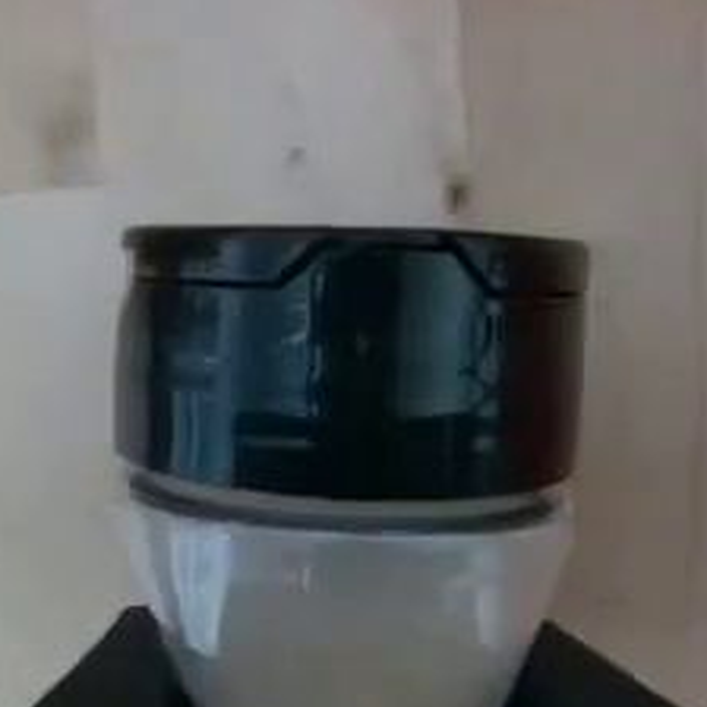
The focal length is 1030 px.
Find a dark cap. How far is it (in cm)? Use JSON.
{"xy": [345, 358], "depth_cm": 7.5}
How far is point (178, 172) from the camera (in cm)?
13.1
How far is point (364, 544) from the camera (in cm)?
7.7
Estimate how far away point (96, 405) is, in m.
0.137
